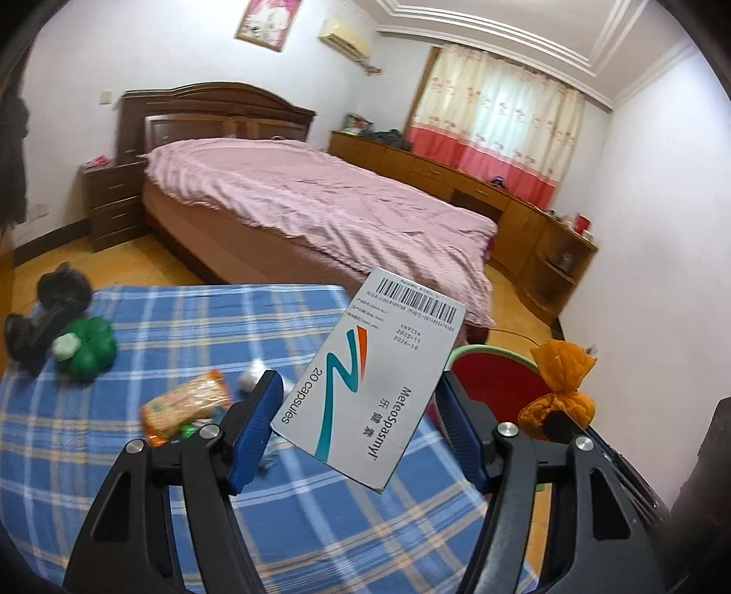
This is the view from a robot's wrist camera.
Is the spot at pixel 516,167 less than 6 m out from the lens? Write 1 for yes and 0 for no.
1
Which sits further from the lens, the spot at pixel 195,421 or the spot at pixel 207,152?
the spot at pixel 207,152
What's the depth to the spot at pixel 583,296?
1.64 m
